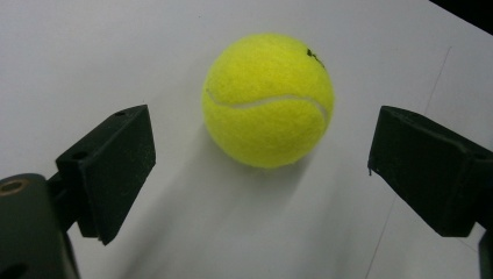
Operator: What width must the gripper clear to close on the tennis ball at 268,94?
[A] 11.4 cm
[B] 6.1 cm
Robot: [B] 6.1 cm
